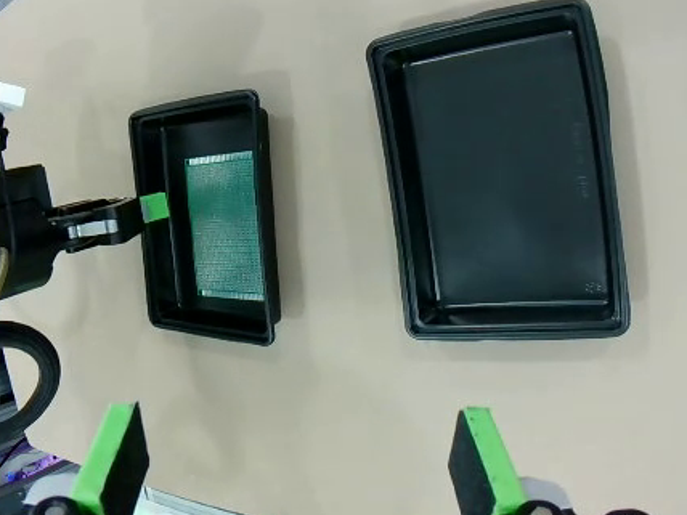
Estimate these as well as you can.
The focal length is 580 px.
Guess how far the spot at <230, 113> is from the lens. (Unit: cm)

42.6 cm

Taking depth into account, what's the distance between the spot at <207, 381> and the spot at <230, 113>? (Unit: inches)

9.5 in

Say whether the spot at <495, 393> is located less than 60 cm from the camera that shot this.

Yes

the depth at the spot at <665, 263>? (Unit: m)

0.307 m

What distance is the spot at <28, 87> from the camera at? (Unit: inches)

22.6 in

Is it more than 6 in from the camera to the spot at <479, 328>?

Yes

